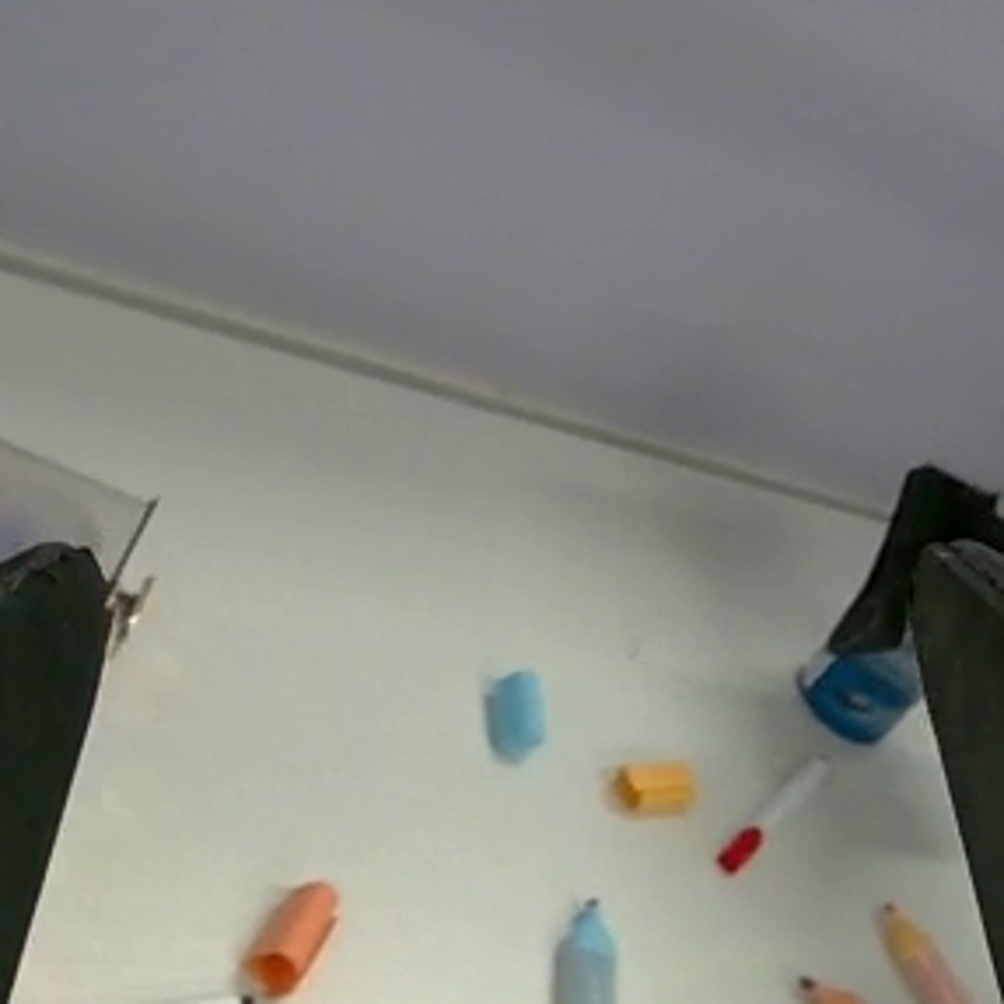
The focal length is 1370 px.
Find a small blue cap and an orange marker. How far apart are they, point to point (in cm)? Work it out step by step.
Small blue cap: pixel (515, 697), depth ≈ 67.7 cm
Orange marker: pixel (925, 974), depth ≈ 68.0 cm
Offset in the image plane ≈ 24.7 cm
Depth offset = 68.0 - 67.7 = 0.3 cm
Distance = √(offset in the image plane² + depth offset²) = √(24.7² + 0.3²) = 24.7 cm
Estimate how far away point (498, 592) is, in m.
0.754
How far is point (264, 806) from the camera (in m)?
0.569
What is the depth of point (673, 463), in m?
0.965
